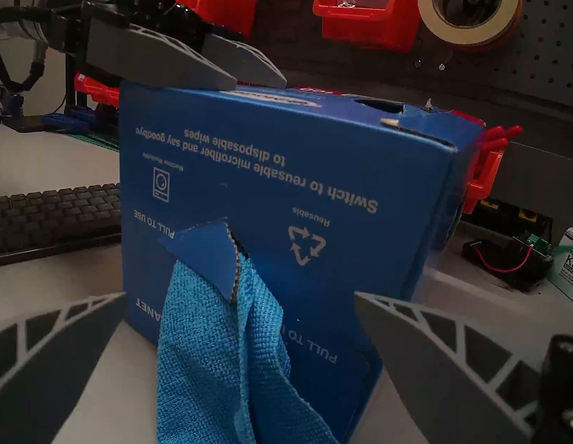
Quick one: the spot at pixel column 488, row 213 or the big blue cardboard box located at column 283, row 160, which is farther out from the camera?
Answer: spot at pixel column 488, row 213
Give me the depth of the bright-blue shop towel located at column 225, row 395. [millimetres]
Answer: 163
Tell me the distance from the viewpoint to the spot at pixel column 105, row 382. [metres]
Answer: 0.203
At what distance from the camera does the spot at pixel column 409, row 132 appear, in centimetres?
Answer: 12.0
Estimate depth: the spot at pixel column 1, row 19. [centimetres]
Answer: 17.4
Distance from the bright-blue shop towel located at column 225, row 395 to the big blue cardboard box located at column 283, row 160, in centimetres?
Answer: 11.5
